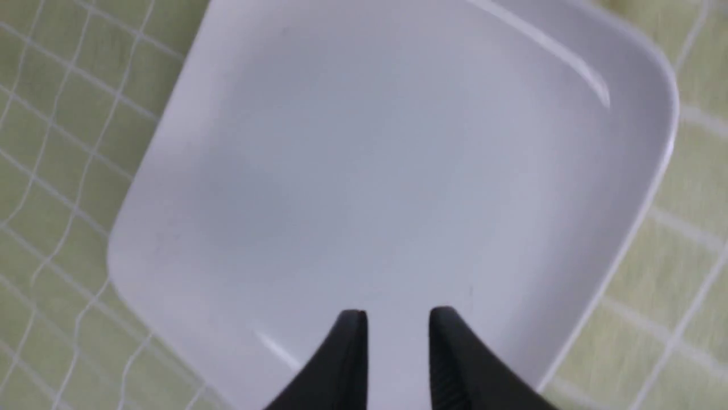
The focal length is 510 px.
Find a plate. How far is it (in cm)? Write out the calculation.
Pixel: (364, 171)
Endpoints: (123, 205), (645, 205)
Apparent size = 645 − 123 = 522 px
True size ≈ 28.2 cm
Depth = focal length × true size / apparent size = 510 × 28.2 / 522 = 27.6 cm
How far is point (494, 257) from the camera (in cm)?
24.7
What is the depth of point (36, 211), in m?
0.376
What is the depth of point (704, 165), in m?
0.220
